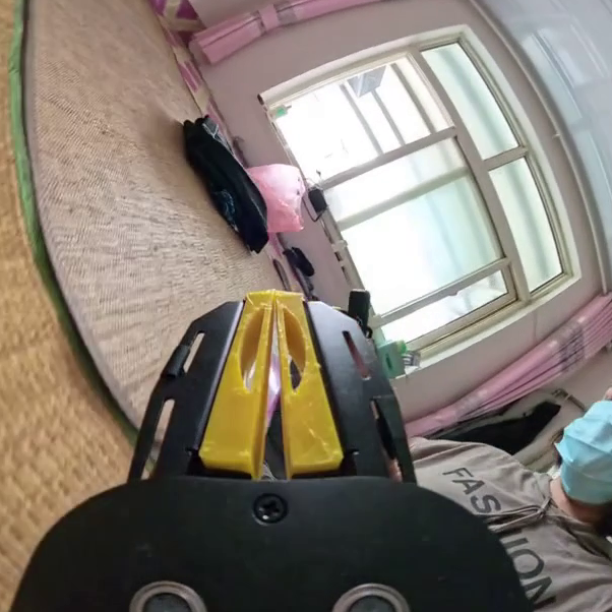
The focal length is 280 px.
Q: I'm trying to figure out if the surface at column 116, row 197 or the surface at column 487, row 194 is closer to the camera. Which? Answer in JSON.
A: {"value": "surface at column 116, row 197"}
Q: Along the viewing direction, how far away is the surface at column 430, row 250, in feet? Round it. Answer in JSON.
A: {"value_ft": 8}
Q: Work out how far the surface at column 499, row 364 is from the camera's viewpoint. Give it in feet. Round it. Answer in JSON.
A: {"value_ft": 8}
Q: Which is nearer to the camera, would you say: the surface at column 481, row 257 or the surface at column 54, row 113? Answer in JSON.
A: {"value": "surface at column 54, row 113"}
